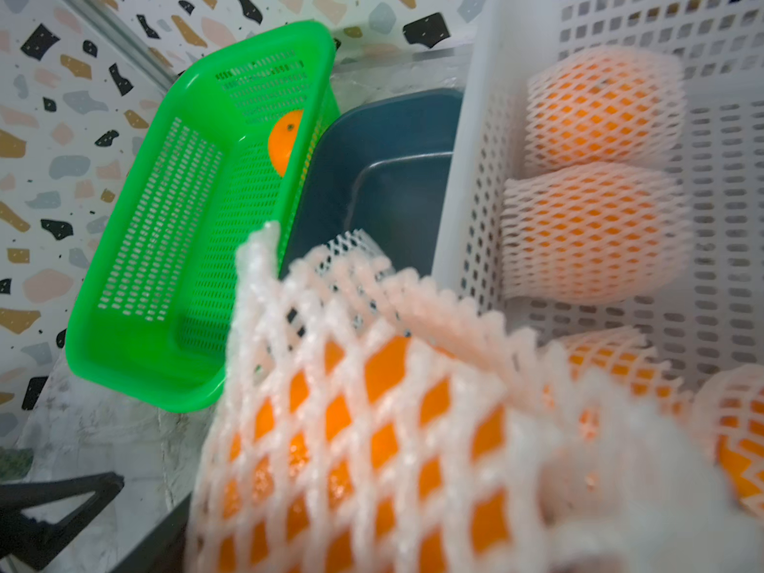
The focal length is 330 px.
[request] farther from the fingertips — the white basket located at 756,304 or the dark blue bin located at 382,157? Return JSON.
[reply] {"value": "dark blue bin"}
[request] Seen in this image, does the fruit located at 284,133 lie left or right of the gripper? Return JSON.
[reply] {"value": "left"}
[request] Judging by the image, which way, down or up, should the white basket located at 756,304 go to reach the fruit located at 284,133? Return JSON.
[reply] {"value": "up"}
